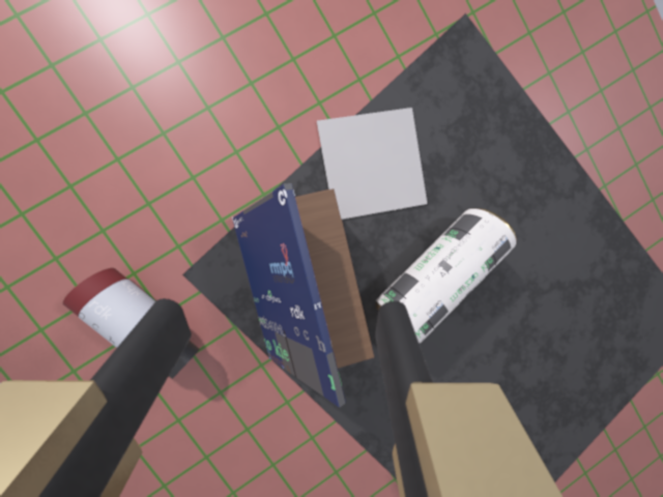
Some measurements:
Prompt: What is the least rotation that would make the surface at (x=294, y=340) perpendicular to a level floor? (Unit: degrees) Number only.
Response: 29

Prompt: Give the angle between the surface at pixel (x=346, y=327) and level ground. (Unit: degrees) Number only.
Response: 0

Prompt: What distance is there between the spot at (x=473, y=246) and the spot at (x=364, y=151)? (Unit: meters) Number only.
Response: 0.134

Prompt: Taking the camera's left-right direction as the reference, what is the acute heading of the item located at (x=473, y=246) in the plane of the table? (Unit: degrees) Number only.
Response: 44

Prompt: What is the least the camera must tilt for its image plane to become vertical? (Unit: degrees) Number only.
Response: 83

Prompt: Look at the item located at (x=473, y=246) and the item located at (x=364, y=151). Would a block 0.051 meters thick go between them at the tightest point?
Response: nope

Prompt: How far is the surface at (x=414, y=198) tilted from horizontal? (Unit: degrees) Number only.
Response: 0

